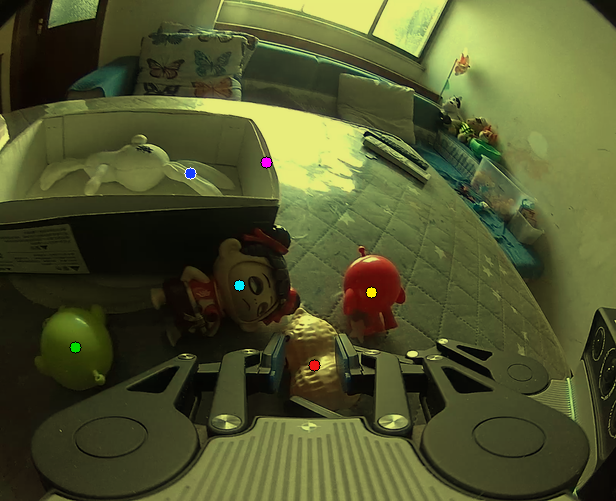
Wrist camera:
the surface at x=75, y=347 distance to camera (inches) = 4
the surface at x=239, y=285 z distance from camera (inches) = 7
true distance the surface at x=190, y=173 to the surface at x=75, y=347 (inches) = 7
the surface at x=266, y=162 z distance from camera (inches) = 9
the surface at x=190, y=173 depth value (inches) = 9
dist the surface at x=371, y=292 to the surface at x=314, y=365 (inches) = 4
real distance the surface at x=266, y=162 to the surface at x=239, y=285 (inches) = 5
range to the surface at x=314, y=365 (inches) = 6
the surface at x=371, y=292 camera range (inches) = 9
